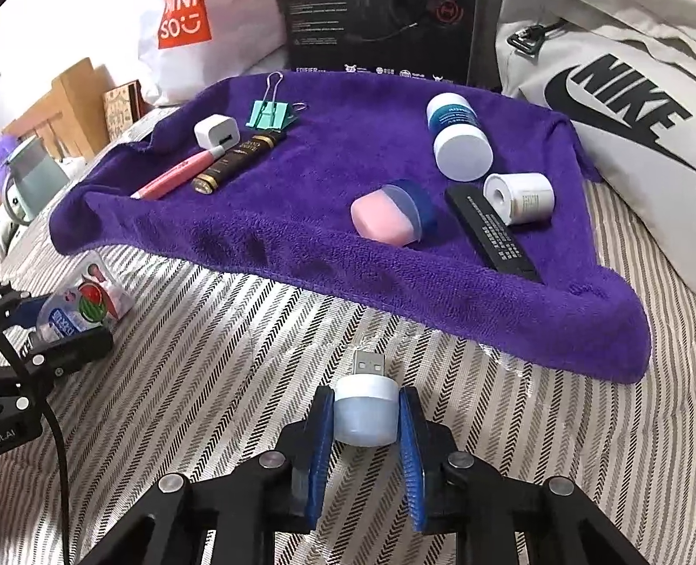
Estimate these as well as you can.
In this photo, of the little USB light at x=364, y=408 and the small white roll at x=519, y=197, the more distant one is the small white roll.
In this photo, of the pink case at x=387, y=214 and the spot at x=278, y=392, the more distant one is the pink case at x=387, y=214.
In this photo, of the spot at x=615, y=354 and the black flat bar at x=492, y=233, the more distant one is the black flat bar at x=492, y=233.
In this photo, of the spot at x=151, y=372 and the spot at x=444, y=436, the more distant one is the spot at x=151, y=372.
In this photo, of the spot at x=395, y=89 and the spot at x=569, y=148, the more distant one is the spot at x=395, y=89.
